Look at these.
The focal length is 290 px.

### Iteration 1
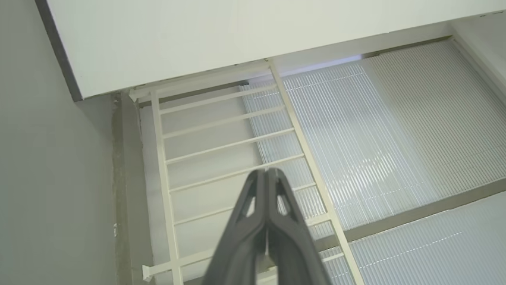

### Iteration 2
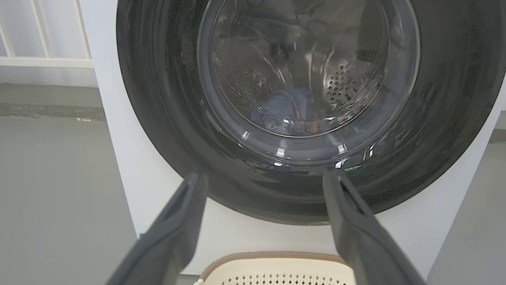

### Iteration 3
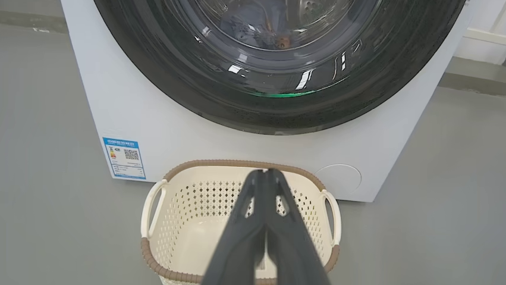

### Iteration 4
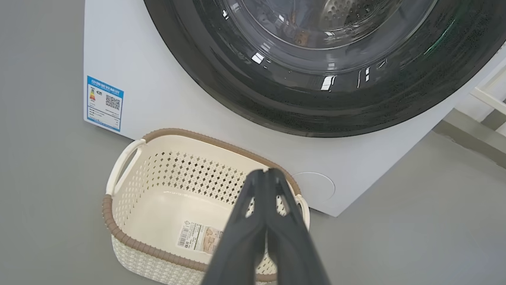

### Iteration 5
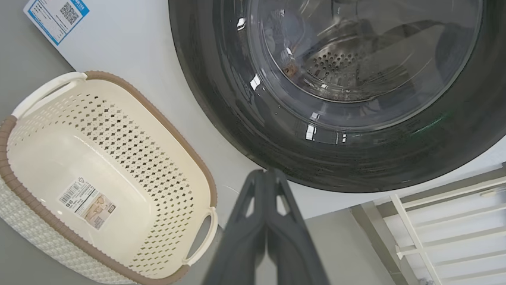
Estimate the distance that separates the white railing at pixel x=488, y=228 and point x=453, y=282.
about 35 cm
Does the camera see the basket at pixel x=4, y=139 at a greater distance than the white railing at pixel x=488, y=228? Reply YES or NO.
NO
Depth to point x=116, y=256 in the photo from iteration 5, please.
about 47 cm
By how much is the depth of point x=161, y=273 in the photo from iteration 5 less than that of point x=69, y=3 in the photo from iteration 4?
39 cm
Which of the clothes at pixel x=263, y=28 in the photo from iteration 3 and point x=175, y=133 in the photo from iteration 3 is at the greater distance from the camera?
point x=175, y=133 in the photo from iteration 3
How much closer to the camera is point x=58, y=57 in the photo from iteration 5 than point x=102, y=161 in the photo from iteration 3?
17 cm
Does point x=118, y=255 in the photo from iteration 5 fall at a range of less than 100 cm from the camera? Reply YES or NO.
YES
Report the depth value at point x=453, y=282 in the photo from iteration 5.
about 139 cm
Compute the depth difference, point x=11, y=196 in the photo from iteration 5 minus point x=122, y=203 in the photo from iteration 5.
about -20 cm
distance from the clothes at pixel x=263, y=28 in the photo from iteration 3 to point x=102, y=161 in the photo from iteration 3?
about 48 cm
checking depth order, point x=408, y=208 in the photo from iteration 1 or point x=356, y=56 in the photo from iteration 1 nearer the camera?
point x=408, y=208 in the photo from iteration 1
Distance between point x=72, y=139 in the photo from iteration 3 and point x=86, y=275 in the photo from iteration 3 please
about 35 cm
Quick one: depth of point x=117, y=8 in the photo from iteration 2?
about 33 cm
